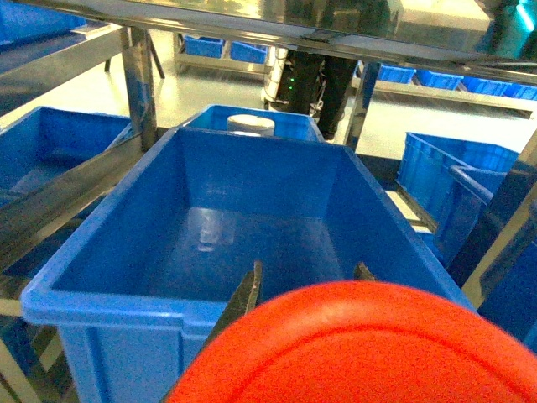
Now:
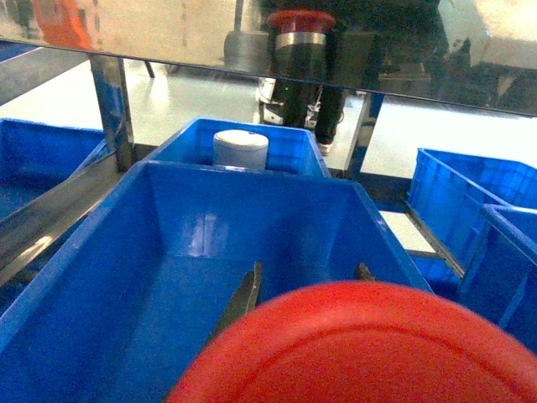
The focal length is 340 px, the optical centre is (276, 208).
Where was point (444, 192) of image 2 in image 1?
[426, 167]
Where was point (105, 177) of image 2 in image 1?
[132, 154]
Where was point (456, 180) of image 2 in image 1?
[436, 155]
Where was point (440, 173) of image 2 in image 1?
[424, 151]
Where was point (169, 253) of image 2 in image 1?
[194, 205]
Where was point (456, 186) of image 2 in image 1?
[436, 160]
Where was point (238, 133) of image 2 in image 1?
[248, 116]
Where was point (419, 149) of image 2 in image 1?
[408, 133]
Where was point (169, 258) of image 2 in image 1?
[194, 209]
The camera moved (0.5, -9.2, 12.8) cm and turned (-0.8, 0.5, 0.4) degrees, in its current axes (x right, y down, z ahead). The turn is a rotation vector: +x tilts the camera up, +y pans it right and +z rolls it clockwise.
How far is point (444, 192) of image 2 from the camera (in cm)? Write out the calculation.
Same point in image 1: (426, 167)
Lens distortion: small
Corrected for the turn = (426, 167) rotated by (0.8, -0.5, -0.4) degrees = (422, 161)
Shift in y = 161 - 192 = -31 px
Pixels from centre = 161 - 208 = -47 px
Depth = (focal length × move down - pixels from centre × move ahead) / shift = (340 × (-9.2) - (-47) × 12.8) / (-31) = (-3128 - (-601.6)) / (-31) = -2526.4 / (-31) = 81.5 cm
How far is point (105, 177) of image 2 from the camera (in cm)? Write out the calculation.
Same point in image 1: (132, 154)
Lens distortion: small
Corrected for the turn = (132, 154) rotated by (0.8, -0.5, -0.4) degrees = (128, 150)
Shift in y = 150 - 177 = -27 px
Pixels from centre = 150 - 208 = -58 px
Depth = (focal length × move down - pixels from centre × move ahead) / shift = (340 × (-9.2) - (-58) × 12.8) / (-27) = (-3128 - (-742.4)) / (-27) = -2385.6 / (-27) = 88.4 cm
